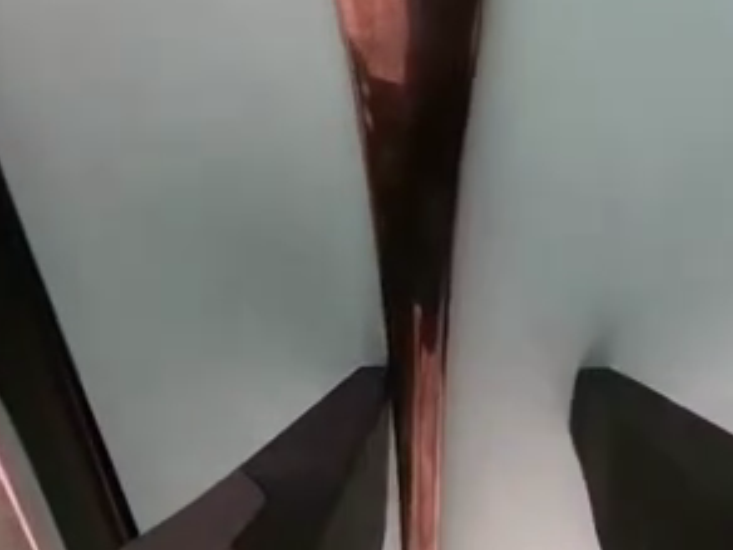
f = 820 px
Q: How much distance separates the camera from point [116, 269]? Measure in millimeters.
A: 112 mm.
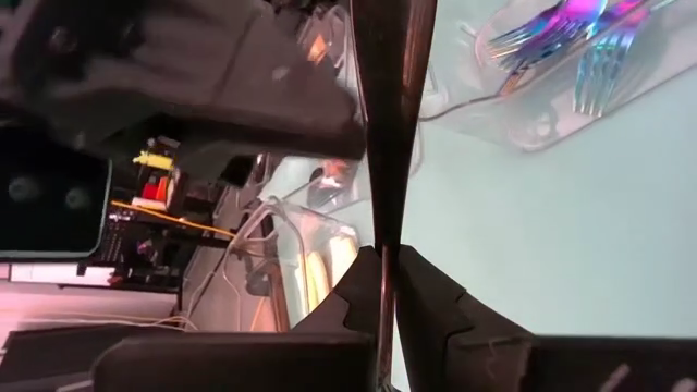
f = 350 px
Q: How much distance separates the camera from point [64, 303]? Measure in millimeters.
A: 3618 mm.
